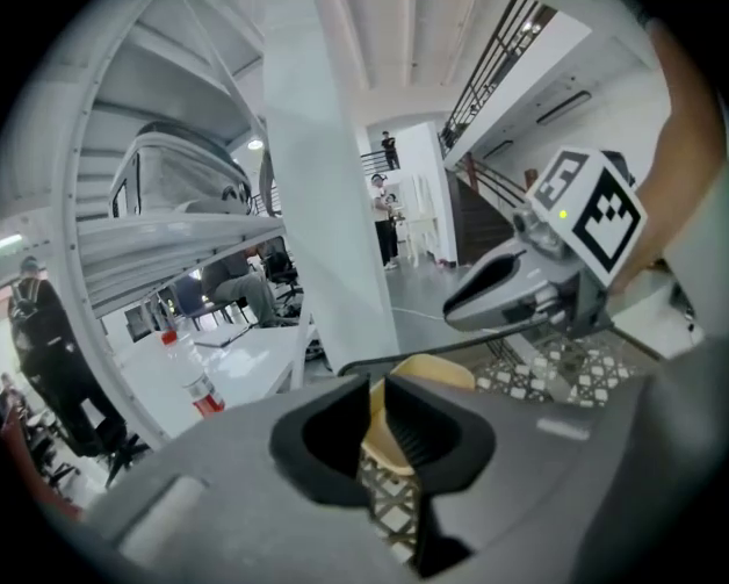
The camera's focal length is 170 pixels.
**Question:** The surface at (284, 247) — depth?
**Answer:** Approx. 2.43 metres

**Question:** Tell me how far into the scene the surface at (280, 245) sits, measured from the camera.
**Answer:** Approx. 2.37 metres

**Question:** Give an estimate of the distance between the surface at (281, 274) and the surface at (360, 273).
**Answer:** Approx. 2.03 metres

